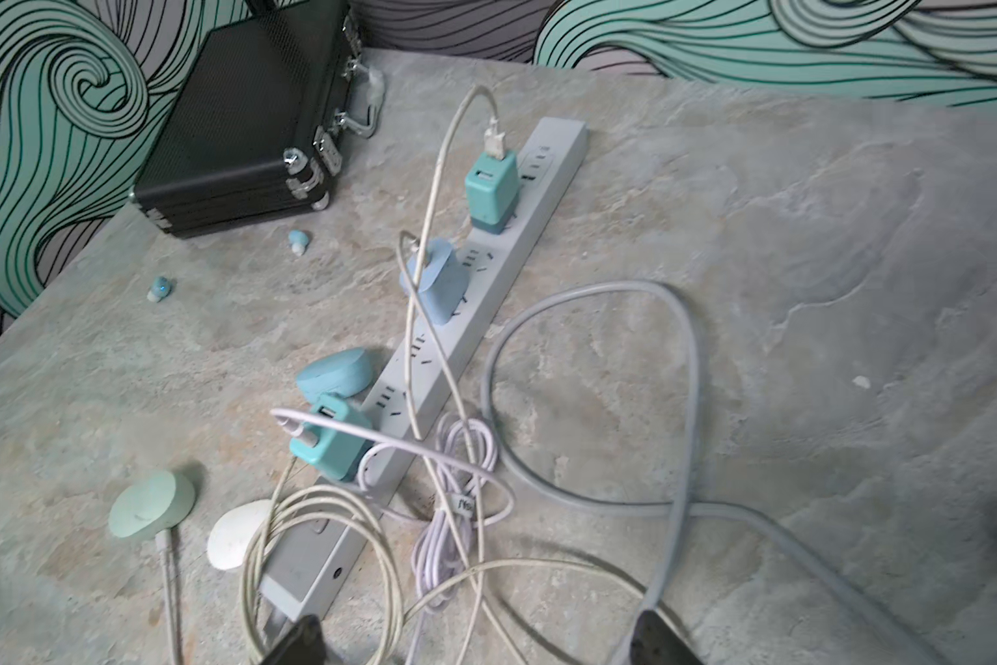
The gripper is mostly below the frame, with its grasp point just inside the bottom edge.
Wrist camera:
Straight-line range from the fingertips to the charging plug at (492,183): 30.0 cm.
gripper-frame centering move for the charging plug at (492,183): 1.6 cm right and 6.8 cm up.
